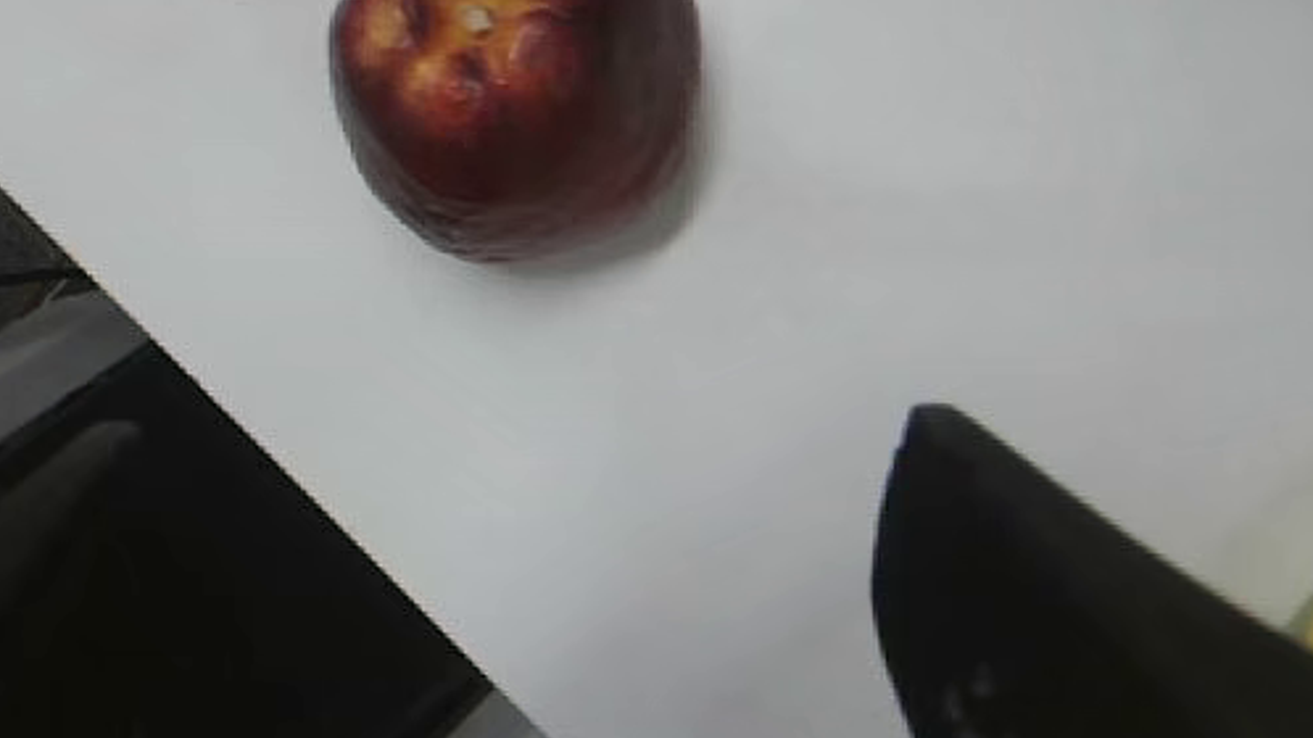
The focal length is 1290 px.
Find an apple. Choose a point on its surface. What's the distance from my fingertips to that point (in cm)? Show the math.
Where the fingertips would meet: pixel (523, 523), depth ≈ 12.1 cm
Apple: pixel (515, 30), depth ≈ 20.3 cm
Forward = object depth − fingertip depth = 20.3 − 12.1 = 8.2 cm
Right of the fingertips ≈ -0.2 cm
Down from the fingertips ≈ -6.0 cm
Distance = √(forward² + right² + down²) = √(8.2² + (-0.2)² + (-6.0)²) = 10.2 cm
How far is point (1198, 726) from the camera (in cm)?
7.0
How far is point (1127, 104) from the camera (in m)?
0.25
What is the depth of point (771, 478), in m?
0.26
